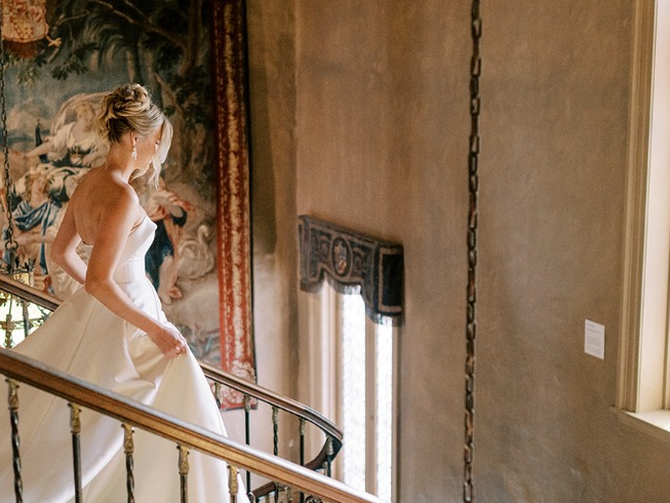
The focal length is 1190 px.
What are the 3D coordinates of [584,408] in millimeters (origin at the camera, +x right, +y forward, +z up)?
(1294, 6116, -812)

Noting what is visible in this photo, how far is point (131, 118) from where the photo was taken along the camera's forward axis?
15.3ft

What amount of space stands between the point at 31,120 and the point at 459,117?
297 cm

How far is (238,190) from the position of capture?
29.0ft

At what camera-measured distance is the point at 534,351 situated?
649 centimetres

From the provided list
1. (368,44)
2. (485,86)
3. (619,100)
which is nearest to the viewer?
(619,100)

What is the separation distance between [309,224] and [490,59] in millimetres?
2540

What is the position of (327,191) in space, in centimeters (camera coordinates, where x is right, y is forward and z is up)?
(-5, 868, 44)

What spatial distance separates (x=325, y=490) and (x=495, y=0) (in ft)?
12.7

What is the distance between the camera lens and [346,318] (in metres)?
8.74

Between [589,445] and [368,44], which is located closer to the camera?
[589,445]

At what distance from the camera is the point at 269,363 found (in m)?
9.26

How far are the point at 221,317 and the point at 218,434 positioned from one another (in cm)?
561

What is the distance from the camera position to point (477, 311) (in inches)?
274

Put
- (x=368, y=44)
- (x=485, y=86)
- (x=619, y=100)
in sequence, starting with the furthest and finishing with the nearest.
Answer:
(x=368, y=44) → (x=485, y=86) → (x=619, y=100)

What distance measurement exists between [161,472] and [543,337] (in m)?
2.74

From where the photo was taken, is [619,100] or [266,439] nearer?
[619,100]

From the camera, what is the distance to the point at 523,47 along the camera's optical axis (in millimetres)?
6384

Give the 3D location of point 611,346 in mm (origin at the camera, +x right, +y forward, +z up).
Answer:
(1372, 5856, -472)

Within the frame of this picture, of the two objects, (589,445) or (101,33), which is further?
(101,33)

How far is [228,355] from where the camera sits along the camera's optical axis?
9044 mm

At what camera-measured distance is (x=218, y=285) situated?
890cm

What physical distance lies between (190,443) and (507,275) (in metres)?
3.67
